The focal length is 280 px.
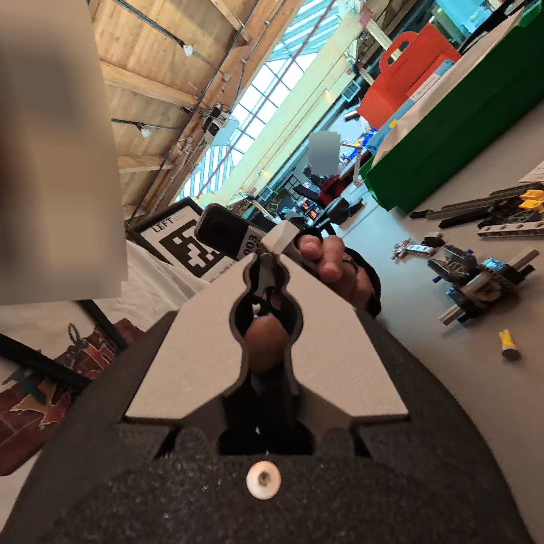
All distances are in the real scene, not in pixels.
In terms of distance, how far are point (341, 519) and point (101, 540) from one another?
3.7cm

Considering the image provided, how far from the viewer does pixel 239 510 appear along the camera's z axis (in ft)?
0.14

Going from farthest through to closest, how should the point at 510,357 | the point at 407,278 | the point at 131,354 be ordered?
the point at 407,278 > the point at 510,357 > the point at 131,354

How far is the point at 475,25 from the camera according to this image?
456.4cm

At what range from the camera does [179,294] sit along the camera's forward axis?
0.36m

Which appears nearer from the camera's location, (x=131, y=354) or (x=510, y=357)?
(x=131, y=354)

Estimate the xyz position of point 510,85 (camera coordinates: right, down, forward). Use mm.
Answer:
(330, -255, 410)

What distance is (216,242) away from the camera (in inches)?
11.94

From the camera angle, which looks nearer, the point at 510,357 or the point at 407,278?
the point at 510,357

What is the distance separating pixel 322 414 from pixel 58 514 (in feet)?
0.17

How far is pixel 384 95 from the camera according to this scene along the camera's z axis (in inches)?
48.73

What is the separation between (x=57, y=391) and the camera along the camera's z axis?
0.21 metres

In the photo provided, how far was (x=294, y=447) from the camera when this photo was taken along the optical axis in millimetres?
217

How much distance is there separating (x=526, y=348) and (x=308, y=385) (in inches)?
6.36

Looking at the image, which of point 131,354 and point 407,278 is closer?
point 131,354

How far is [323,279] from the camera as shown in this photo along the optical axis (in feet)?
0.66

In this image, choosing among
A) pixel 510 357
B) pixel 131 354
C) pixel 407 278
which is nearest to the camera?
pixel 131 354

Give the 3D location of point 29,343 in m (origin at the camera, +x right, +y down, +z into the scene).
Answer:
(-0.190, 0.058, 0.216)

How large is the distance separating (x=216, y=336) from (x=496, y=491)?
7.0 cm

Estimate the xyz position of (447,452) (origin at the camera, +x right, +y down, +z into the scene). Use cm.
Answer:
(3.6, 3.7, 5.6)

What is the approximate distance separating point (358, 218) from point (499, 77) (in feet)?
1.38

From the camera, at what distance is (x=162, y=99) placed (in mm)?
3924
